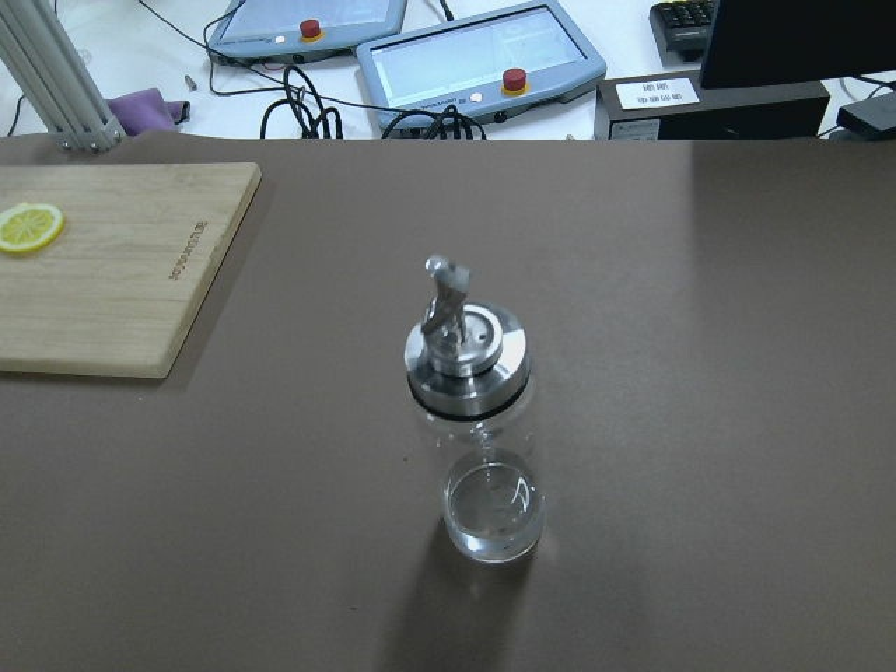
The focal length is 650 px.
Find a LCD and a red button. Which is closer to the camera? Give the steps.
LCD: at (430, 66), depth ≈ 86.8 cm
Red button: at (514, 77), depth ≈ 78.6 cm
Comparison: 78.6 < 86.8
Answer: red button
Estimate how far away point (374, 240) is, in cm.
55.7
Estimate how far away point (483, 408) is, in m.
0.259
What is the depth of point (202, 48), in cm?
103.8
